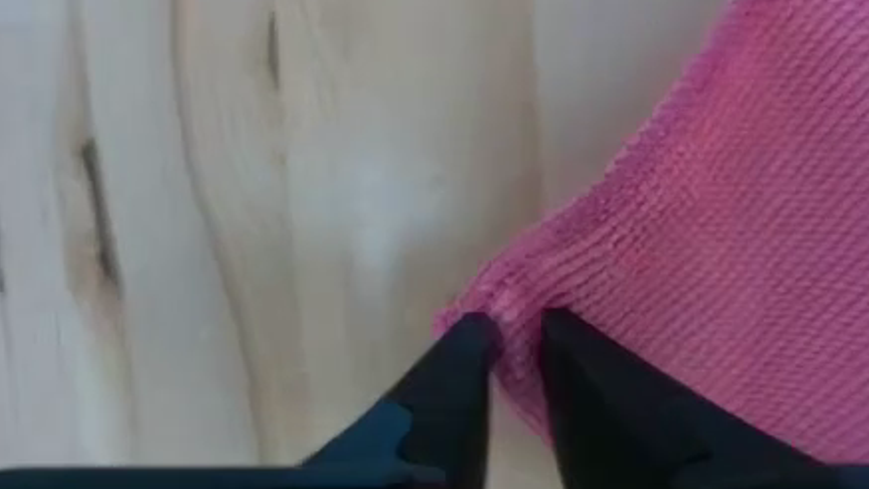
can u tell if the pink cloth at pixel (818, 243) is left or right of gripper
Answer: right
